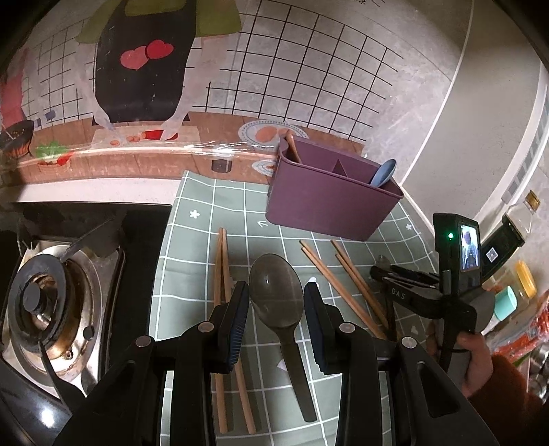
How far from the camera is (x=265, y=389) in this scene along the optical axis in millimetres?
155

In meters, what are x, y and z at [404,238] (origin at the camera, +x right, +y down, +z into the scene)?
(0.249, 0.013, 0.354)

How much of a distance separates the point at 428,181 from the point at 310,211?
0.285 metres

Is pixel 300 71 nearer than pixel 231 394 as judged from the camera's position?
No

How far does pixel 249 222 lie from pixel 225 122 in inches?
6.16

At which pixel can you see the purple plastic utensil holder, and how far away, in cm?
[326, 202], 27.3 cm

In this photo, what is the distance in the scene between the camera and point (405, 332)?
226mm

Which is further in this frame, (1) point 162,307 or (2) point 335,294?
(2) point 335,294

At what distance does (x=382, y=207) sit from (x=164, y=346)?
0.979 feet

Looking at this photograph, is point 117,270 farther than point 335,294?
No

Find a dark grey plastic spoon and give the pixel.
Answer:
(276, 308)

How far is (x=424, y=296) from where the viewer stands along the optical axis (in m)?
0.155

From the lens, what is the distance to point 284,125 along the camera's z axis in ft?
0.988

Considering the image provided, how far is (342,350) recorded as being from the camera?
7.0 cm

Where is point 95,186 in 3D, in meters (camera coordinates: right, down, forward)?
(-0.313, -0.079, 0.263)

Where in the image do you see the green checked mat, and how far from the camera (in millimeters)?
(206,247), 247 millimeters

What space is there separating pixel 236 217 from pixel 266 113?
0.164m

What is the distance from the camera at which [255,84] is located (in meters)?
0.246

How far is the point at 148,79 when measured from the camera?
20.1 centimetres

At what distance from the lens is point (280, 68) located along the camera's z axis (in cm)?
23.2
